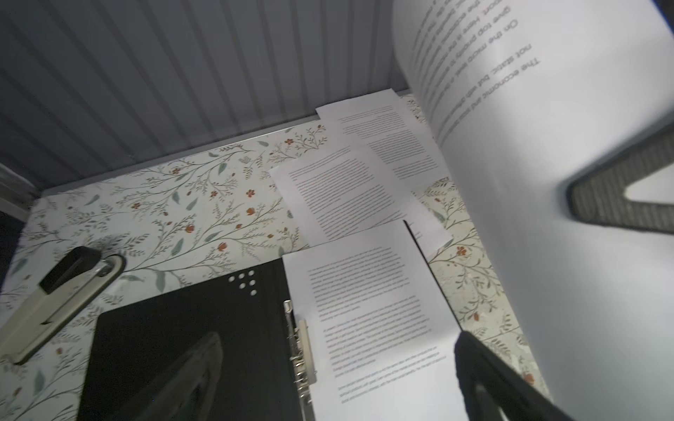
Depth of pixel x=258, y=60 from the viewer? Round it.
47 cm
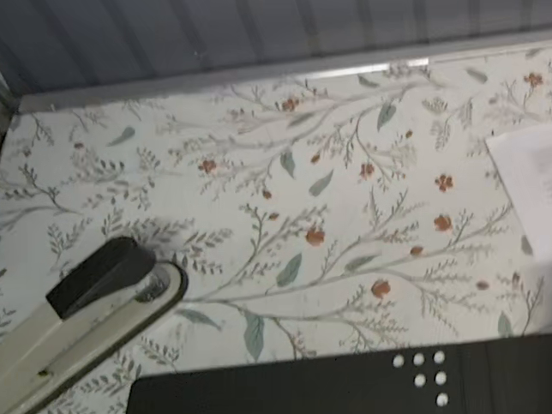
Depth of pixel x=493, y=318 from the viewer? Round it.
41 cm
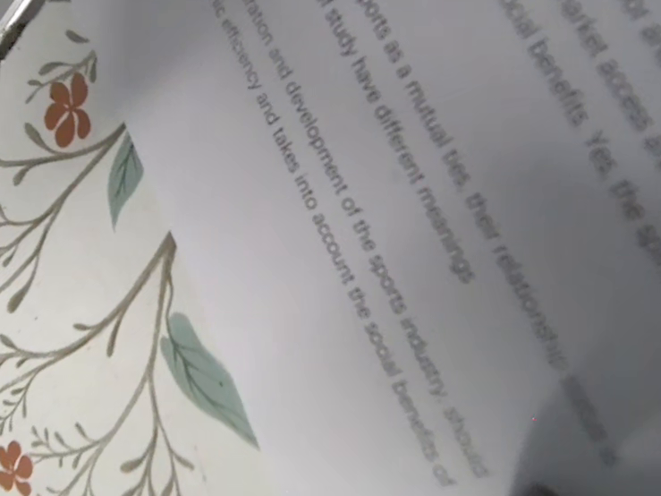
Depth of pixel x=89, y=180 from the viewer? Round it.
13 cm
